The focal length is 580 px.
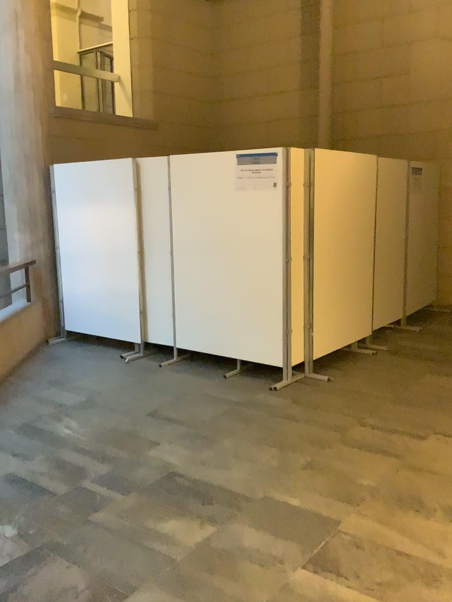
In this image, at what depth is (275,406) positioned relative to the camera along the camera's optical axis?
430 cm

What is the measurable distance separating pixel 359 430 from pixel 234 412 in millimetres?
920

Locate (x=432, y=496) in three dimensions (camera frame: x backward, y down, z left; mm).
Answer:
(-2950, 994, -1053)

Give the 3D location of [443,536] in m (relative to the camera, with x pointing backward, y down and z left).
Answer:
(-2.60, 1.06, -0.97)

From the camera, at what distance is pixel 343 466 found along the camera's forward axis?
10.8 feet

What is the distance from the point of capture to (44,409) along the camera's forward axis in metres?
4.30

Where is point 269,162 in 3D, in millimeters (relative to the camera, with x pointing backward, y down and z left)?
(-4624, -1121, -352)

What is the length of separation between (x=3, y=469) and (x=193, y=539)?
1.35 meters

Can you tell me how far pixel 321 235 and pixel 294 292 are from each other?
1.84 feet

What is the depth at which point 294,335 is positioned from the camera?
15.7 ft

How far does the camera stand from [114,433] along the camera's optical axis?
3.85m

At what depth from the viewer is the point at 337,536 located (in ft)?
8.58

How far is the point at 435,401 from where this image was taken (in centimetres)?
426

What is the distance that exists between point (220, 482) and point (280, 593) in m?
0.94

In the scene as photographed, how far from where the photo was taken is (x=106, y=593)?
2.30m

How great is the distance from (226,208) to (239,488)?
2.55 metres

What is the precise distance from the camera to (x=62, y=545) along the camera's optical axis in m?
2.63

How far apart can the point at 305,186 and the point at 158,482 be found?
2.60m
